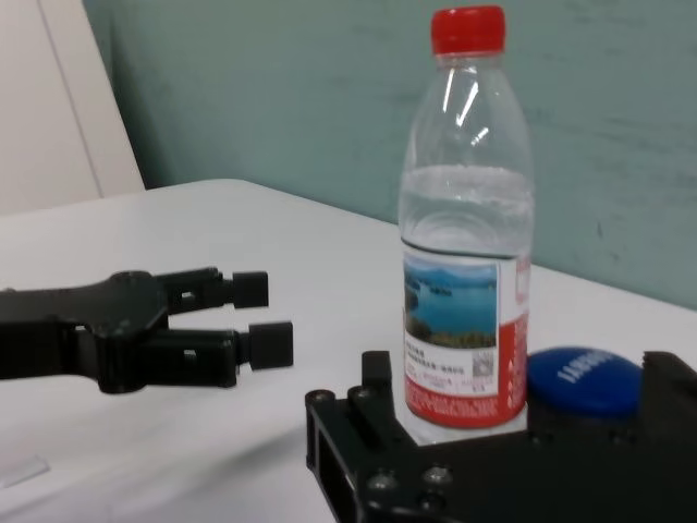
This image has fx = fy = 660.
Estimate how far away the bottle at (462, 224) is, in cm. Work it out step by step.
Physical size ≈ 6.1 cm
Opposite edges: (399, 224), (533, 224)
Size in pixels = 533 - 399 = 134 px
Depth = focal length × physical size / size in pixels = 660 × 6.1 / 134 = 30.0 cm
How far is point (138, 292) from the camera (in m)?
0.302
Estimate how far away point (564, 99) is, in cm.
57.1
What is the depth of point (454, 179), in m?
0.288
